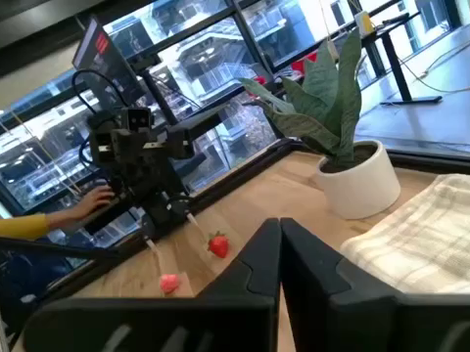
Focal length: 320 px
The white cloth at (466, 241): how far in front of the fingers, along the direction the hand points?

Roughly 148 millimeters.

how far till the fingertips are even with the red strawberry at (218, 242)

Roughly 354 millimeters.

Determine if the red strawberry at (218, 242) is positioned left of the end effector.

Yes.

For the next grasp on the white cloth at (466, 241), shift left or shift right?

Right.

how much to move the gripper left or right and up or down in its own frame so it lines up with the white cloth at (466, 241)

179 millimeters to the right, then 96 millimeters down.

